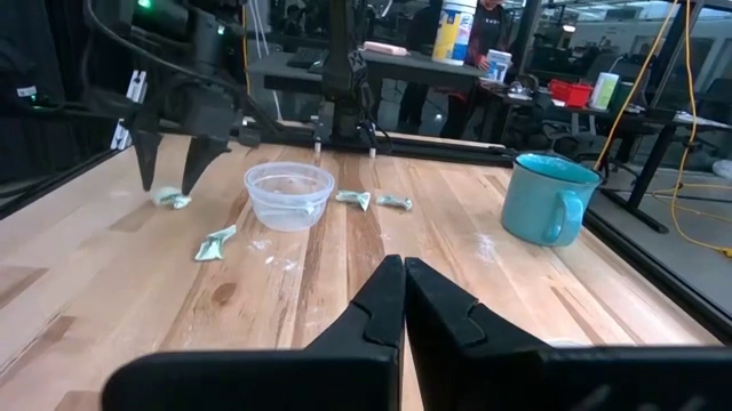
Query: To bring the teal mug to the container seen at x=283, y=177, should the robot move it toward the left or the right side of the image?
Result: left
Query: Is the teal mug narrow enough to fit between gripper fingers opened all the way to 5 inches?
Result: yes
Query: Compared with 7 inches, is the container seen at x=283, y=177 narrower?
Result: yes
